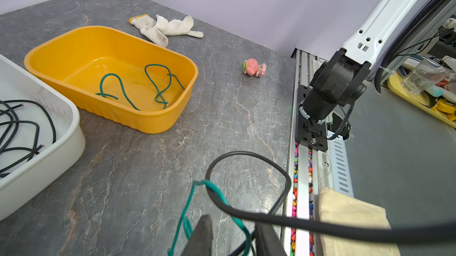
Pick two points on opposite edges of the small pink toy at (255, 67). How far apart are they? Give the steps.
Physical size ≈ 6.0 cm
Opposite edges: (243, 65), (265, 70)
Size in pixels = √((265 − 243)² + (70 − 65)²) = 23 px
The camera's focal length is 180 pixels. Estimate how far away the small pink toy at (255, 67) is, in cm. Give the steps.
Depth = focal length × physical size ÷ size in pixels = 180 × 6.0 ÷ 23 = 47.0 cm
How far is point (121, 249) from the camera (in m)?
0.213
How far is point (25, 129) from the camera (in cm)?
26.5
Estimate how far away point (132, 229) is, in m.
0.228
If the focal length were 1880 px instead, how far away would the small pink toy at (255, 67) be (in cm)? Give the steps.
Depth = focal length × physical size ÷ size in pixels = 1880 × 6.0 ÷ 23 = 490.4 cm
